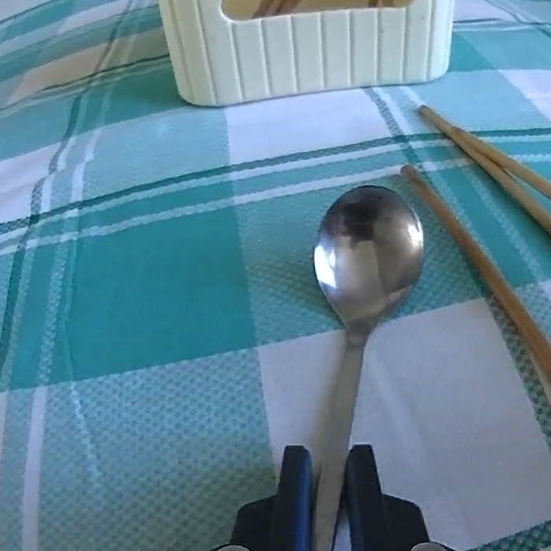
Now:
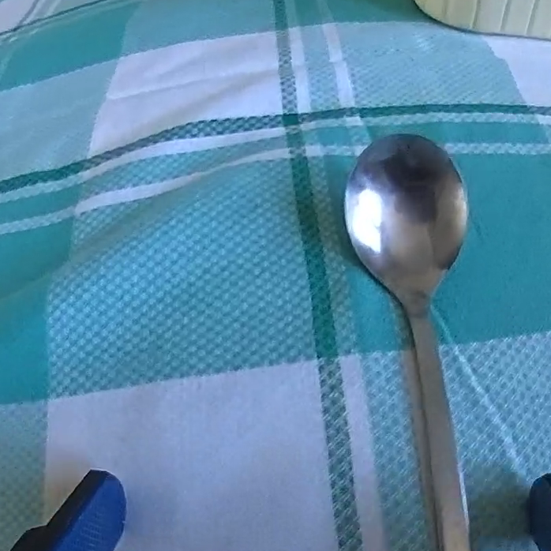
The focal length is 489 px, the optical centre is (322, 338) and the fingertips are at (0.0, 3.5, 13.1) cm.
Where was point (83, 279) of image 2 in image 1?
out of view
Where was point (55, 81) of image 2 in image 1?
out of view
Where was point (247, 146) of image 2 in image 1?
out of view
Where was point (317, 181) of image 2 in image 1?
[26, 267]
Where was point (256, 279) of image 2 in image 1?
out of view
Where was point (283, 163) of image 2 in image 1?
[10, 256]
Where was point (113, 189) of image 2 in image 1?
out of view
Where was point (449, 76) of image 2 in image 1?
[164, 157]
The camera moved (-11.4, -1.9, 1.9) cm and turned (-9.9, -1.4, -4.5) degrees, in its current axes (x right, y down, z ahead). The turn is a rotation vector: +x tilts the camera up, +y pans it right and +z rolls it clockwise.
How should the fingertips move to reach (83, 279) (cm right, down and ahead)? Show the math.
Match in image 1: out of view, so can't triangulate
Depth by eye ≈ 13.8 cm
Right of the camera ≈ -7.4 cm
Down from the camera ≈ -1.9 cm
Offset = (right, down, depth) − fingertips = (-7.4, -1.9, 13.8) − (0.0, 3.5, 13.1) = (-7.4, -5.4, 0.7) cm
Would the fingertips close on that exact spot? no
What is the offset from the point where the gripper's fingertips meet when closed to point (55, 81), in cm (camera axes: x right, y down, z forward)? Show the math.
Match in image 1: out of view, so can't triangulate
Depth by eye ≈ 19.0 cm
Right of the camera ≈ -13.1 cm
Down from the camera ≈ -12.7 cm
Offset = (right, down, depth) − fingertips = (-13.1, -12.7, 19.0) − (0.0, 3.5, 13.1) = (-13.1, -16.2, 5.9) cm
Would the fingertips close on that exact spot? no
